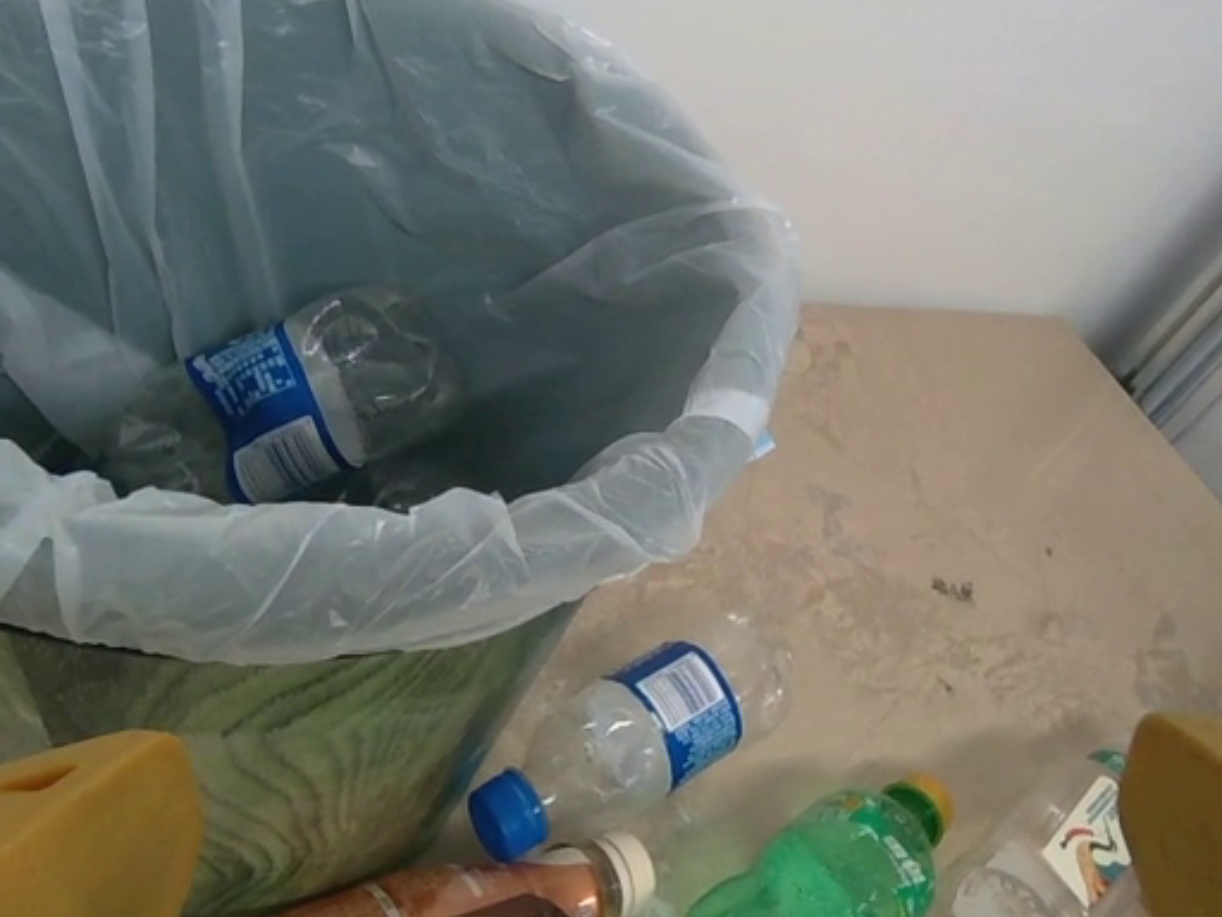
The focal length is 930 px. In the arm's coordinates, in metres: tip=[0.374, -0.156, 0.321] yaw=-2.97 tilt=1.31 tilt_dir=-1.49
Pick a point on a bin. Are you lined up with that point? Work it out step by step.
Bin: at (366, 564)
Spot straight below the gripper: below the image
Gap right in the image: about -0.034 m
Gap up in the image: about 0.045 m
Image right, in the arm's axes = (cos(yaw), sin(yaw)) = (cos(-2.97), sin(-2.97)) = (-0.985, -0.171)
Image up, in the arm's axes = (-sin(yaw), cos(yaw)) = (0.171, -0.985)
Move = gap right * image right + gap up * image up = -0.034 * (-0.985, -0.171) + 0.045 * (0.171, -0.985) = (0.041, -0.039) m
Target = tip + move = (0.374, -0.156) + (0.041, -0.039) = (0.415, -0.195) m
Length of the move = sqrt(0.041^2 + (-0.039)^2) = 0.057 m
Lined up (within 0.02 m)? 0.057 >= 0.02, so no
